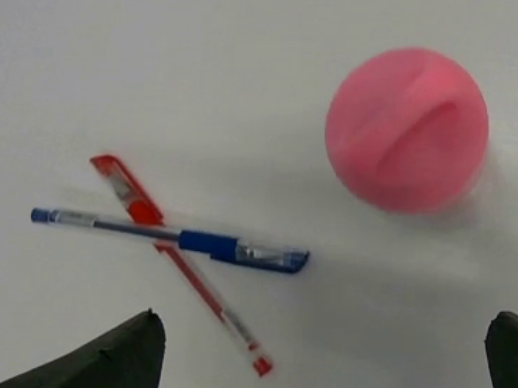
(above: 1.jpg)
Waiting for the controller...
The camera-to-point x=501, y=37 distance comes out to 24.4 cm.
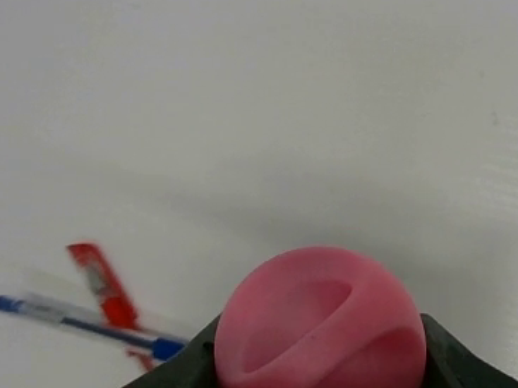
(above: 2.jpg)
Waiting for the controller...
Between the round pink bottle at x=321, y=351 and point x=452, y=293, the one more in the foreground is the round pink bottle at x=321, y=351.
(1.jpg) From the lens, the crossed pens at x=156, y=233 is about 29.2 cm away.
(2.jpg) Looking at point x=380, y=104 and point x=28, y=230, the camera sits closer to point x=380, y=104.
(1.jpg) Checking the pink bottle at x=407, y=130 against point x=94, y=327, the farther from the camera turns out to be point x=94, y=327.
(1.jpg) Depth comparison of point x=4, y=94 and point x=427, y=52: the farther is point x=4, y=94.
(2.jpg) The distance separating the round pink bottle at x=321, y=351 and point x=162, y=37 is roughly 23.6 cm.
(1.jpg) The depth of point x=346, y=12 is 27.4 cm.
